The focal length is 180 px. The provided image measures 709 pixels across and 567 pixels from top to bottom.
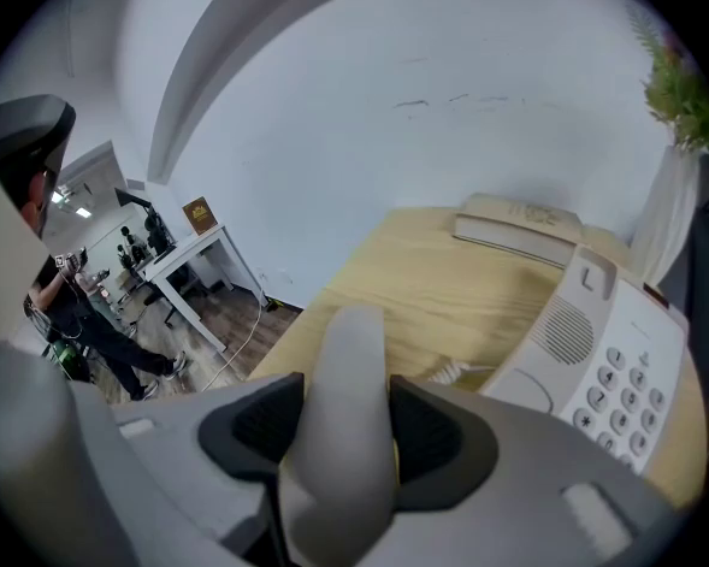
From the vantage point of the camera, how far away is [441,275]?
9.77 inches

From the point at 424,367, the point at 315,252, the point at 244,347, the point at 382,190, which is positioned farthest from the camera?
the point at 244,347

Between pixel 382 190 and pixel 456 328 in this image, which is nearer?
pixel 456 328

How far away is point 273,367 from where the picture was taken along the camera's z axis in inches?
7.67

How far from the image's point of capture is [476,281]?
222 mm

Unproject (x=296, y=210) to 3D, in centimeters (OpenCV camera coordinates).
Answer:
(-22.9, -29.5, 67.7)

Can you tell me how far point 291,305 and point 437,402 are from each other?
1.345 m

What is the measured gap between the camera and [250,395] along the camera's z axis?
6.0 centimetres

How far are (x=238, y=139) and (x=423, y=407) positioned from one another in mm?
932

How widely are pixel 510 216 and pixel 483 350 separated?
0.769 ft

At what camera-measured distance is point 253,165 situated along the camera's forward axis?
1.992 ft

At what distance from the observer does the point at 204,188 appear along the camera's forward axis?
87.5 centimetres

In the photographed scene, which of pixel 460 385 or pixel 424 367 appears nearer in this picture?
pixel 460 385

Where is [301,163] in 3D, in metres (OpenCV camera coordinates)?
(-0.172, -0.400, 0.524)

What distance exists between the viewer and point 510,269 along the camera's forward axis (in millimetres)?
219

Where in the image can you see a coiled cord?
(453,370)

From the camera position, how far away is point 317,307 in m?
0.259

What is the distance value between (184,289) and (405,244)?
2.768 m
